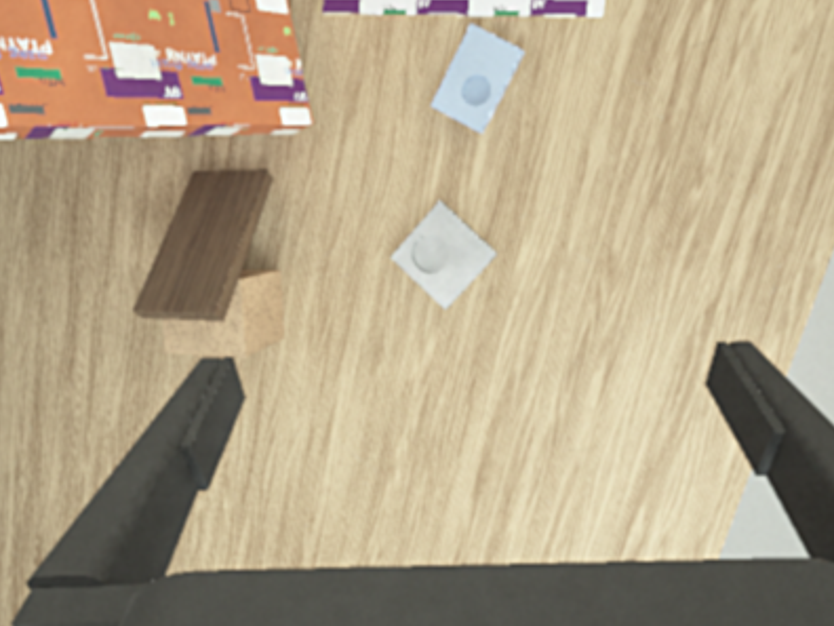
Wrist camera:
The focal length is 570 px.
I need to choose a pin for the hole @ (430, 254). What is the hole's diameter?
about 3.0 cm

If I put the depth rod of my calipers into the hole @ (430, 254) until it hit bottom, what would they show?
about 0.7 cm

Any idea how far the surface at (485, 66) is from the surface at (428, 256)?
about 14.6 cm

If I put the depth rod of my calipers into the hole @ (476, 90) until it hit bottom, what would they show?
about 0.7 cm

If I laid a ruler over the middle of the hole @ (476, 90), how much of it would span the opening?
about 2.2 cm

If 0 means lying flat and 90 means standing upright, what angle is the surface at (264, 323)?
about 90°

